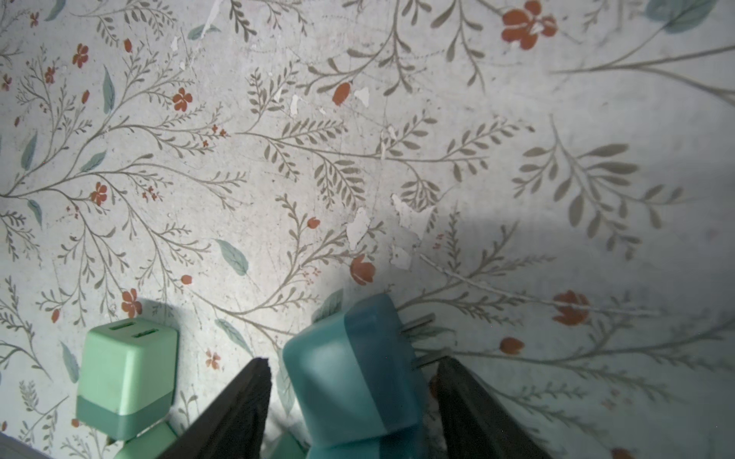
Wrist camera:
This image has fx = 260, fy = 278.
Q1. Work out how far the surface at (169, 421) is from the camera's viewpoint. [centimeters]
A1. About 15.4 centimeters.

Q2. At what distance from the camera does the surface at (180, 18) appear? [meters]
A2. About 0.158 meters.

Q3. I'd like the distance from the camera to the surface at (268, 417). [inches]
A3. About 5.3 inches.

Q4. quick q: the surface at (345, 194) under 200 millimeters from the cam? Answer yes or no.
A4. Yes.

